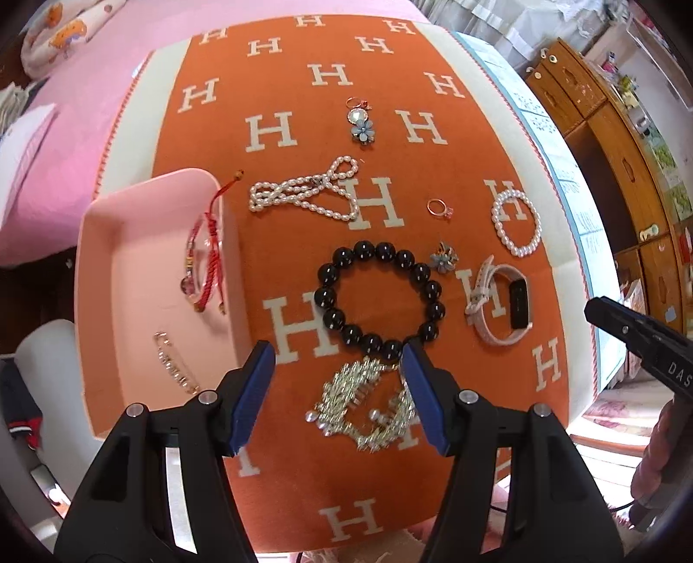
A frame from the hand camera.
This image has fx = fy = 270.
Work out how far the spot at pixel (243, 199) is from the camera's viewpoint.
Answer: About 20.0 centimetres.
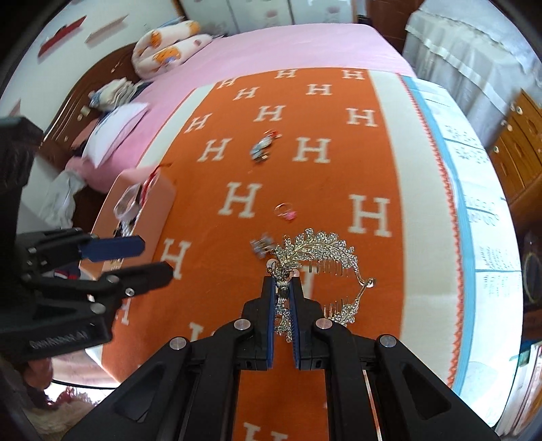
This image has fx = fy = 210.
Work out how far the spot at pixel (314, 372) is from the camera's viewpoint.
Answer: About 15.7 centimetres.
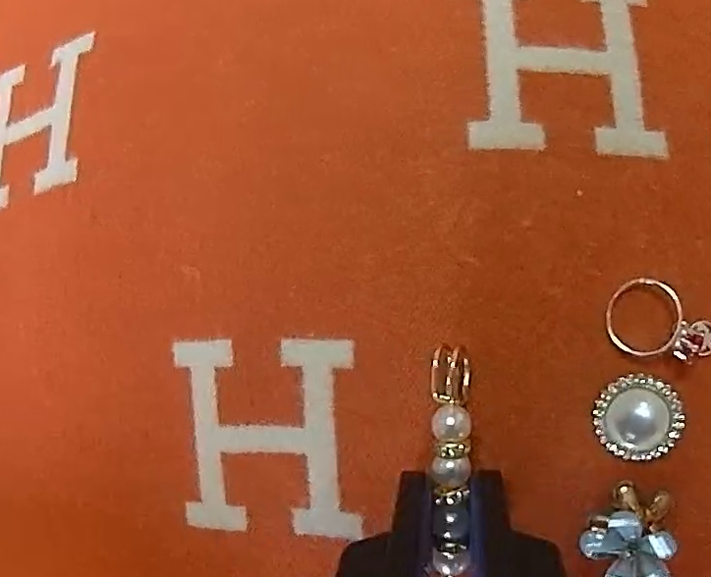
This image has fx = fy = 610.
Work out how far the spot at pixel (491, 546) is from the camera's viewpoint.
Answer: About 9.0 centimetres.
